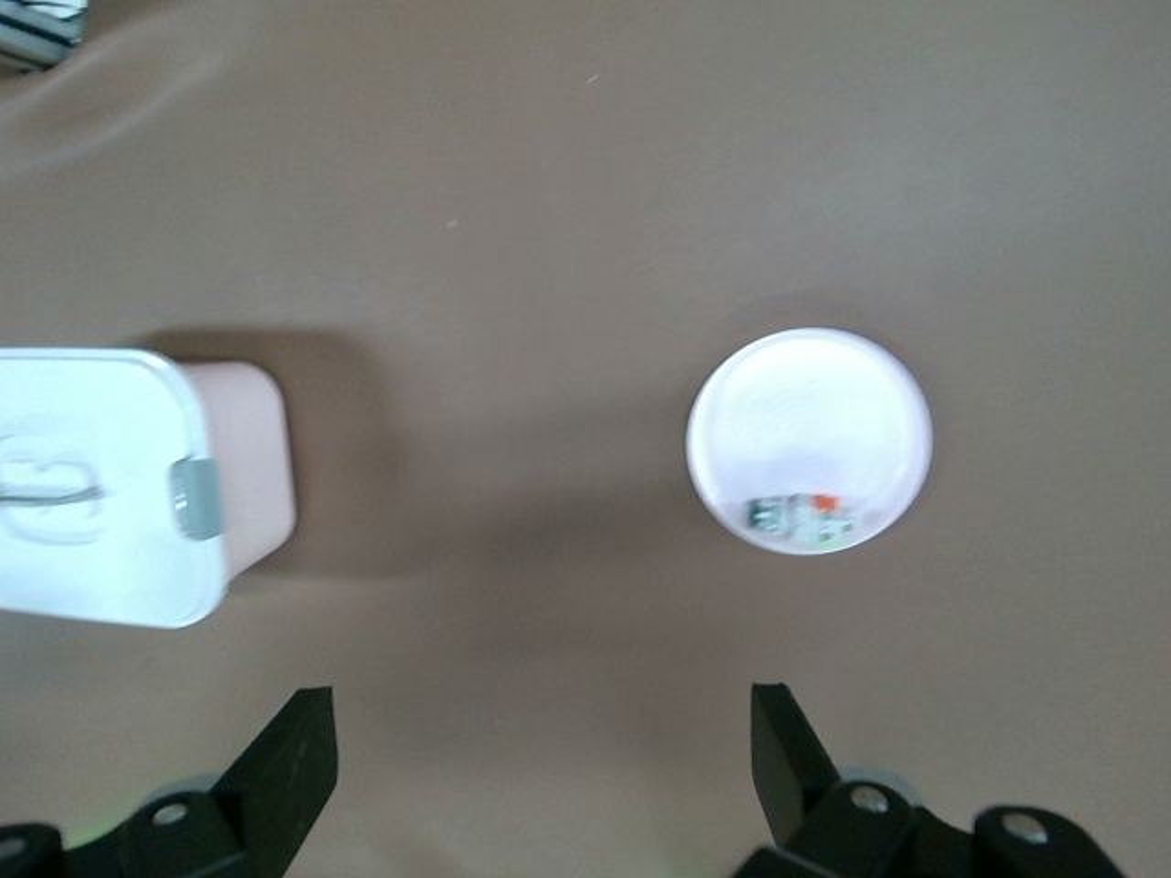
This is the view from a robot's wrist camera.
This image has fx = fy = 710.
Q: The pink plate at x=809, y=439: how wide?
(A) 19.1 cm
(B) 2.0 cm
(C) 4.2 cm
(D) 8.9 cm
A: A
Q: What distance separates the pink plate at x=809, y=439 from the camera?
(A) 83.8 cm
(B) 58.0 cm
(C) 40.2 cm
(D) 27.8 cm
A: B
